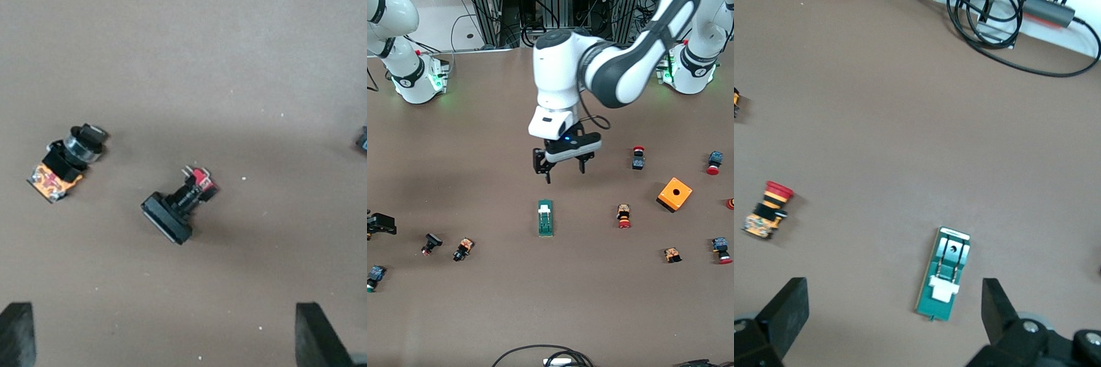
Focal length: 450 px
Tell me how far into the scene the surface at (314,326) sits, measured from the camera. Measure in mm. 131 millimeters
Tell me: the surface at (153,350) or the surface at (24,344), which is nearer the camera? the surface at (24,344)
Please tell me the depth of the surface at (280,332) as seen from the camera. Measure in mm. 430 millimeters
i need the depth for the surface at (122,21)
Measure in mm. 395 millimeters
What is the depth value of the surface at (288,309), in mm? 424 millimeters
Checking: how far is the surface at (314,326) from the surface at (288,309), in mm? 309 millimeters
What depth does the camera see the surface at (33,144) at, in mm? 431 millimeters
